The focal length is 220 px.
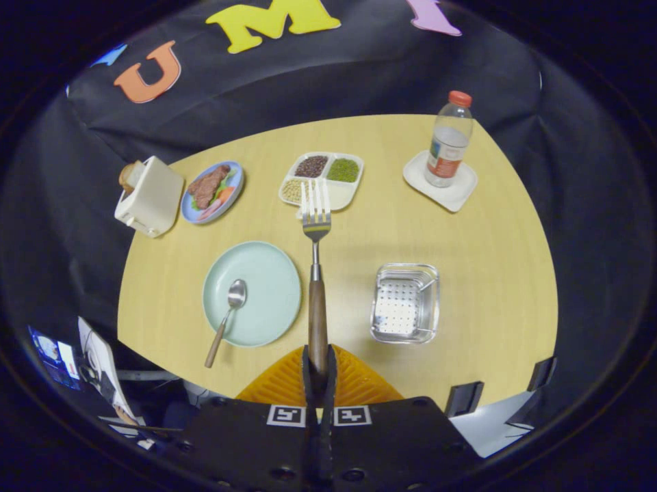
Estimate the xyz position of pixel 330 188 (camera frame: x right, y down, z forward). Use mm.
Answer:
(5, -134, 433)

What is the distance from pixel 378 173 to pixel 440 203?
0.151 m

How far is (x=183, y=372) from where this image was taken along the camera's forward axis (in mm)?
327

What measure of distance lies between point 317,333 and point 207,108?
0.874 meters

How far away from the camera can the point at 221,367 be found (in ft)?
1.063

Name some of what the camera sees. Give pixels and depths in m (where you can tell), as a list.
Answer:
- pale green round plate (252, 294): 0.377 m
- steel fork (316, 273)
- round light-wood table (485, 260): 0.316 m
- white square coaster (454, 195): 0.373 m

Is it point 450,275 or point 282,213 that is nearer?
point 450,275

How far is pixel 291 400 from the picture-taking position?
7.0cm

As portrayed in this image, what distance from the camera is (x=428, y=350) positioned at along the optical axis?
0.904 ft

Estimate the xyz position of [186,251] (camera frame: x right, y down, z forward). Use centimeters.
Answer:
(-35.0, 1.5, 46.2)

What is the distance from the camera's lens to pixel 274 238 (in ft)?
1.390

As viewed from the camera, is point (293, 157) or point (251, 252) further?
point (293, 157)

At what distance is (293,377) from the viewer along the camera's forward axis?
9.1 cm

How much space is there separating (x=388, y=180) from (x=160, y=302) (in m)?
0.634

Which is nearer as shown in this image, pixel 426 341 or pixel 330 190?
pixel 426 341

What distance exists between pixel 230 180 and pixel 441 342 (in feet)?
2.073

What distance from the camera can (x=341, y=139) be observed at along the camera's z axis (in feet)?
1.709

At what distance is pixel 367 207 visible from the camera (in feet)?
1.346
